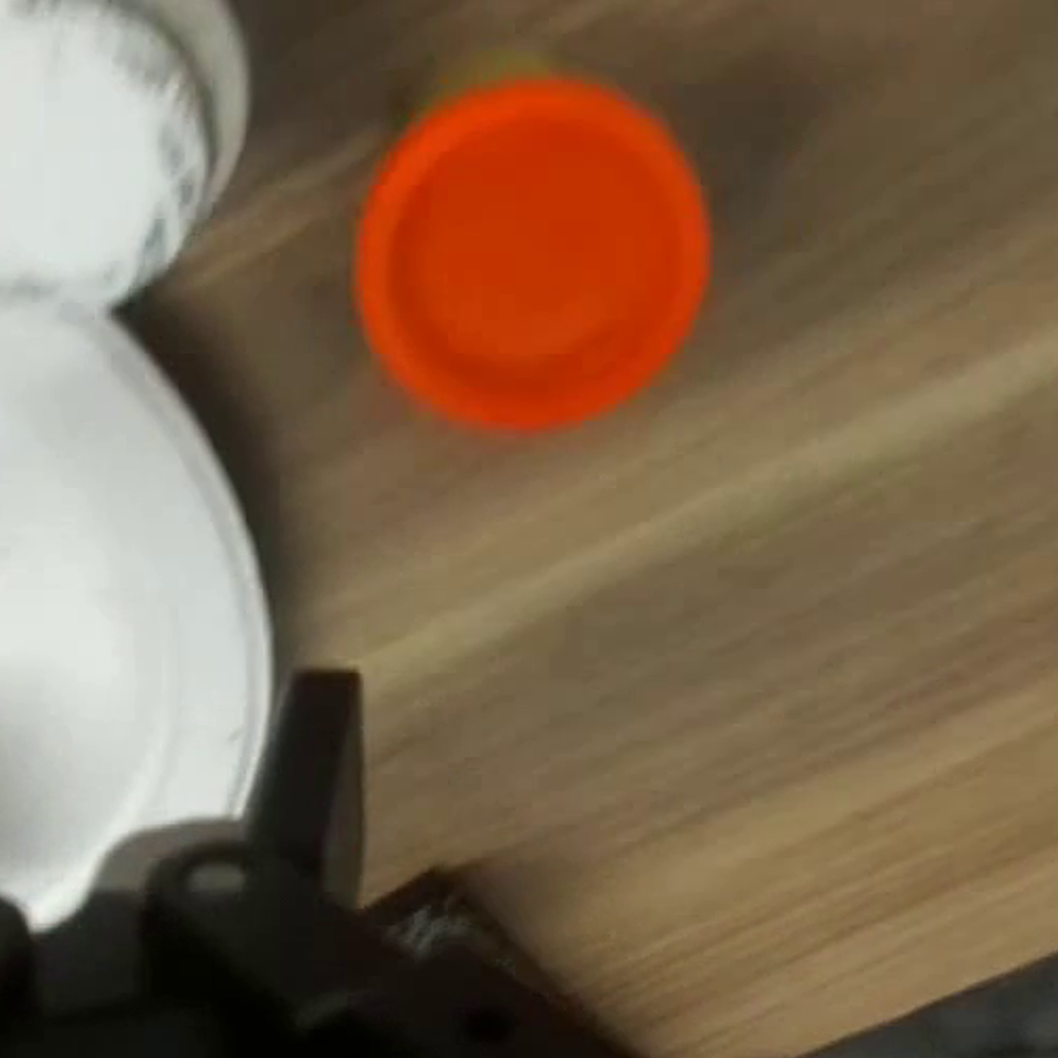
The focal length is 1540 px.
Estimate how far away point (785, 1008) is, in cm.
39.3
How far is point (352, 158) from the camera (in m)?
0.267
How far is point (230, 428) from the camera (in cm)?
29.2
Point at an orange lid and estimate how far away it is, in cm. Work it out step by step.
Pixel: (533, 224)
Opposite edges: (532, 78), (532, 428)
Span in pixels = 428 − 78 = 350 px
True span ≈ 5.2 cm
Depth = focal length × true span / span in pixels = 1540 × 5.2 / 350 = 22.9 cm
